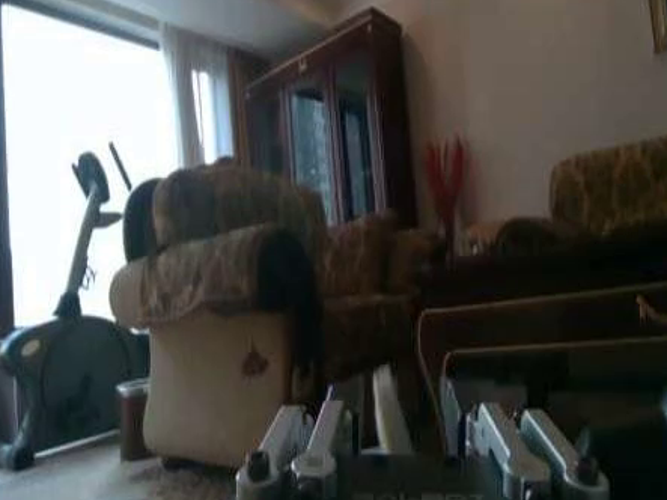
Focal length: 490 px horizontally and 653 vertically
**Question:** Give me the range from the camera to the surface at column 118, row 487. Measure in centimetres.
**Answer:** 192.3

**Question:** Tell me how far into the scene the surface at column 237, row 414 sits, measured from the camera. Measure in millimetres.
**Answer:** 1709

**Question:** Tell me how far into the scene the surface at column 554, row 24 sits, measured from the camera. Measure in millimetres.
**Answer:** 3049

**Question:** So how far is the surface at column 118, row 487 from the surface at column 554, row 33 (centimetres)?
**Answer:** 305.0

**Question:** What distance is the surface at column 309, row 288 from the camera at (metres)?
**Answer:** 1.669

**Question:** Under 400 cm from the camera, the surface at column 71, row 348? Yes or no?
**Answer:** yes

